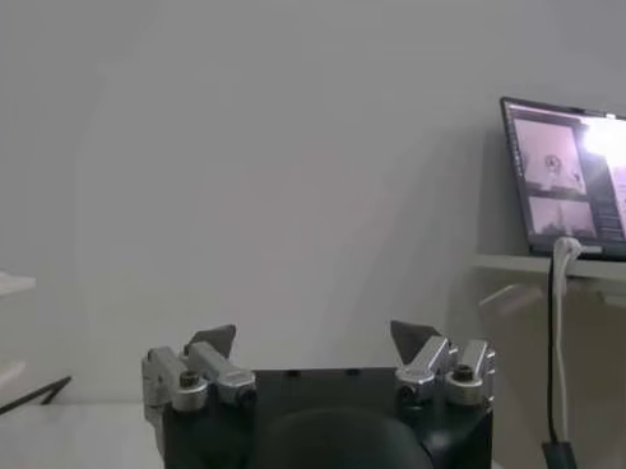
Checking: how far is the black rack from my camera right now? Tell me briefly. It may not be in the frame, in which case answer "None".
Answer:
None
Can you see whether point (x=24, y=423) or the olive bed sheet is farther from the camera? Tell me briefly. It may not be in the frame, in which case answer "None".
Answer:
None
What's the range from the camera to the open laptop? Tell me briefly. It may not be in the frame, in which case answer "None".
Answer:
About 27.2 inches.
